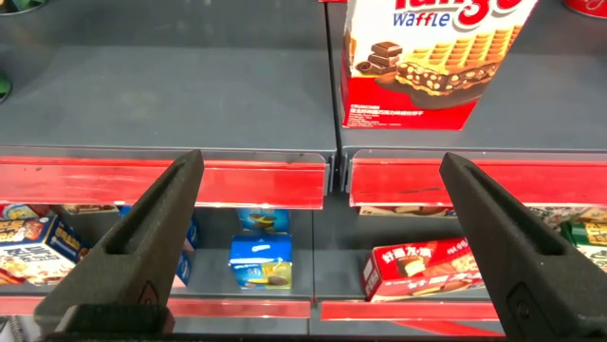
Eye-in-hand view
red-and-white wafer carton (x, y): column 417, row 58
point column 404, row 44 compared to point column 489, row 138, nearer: Point column 404, row 44.
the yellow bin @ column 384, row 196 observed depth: Not in the image.
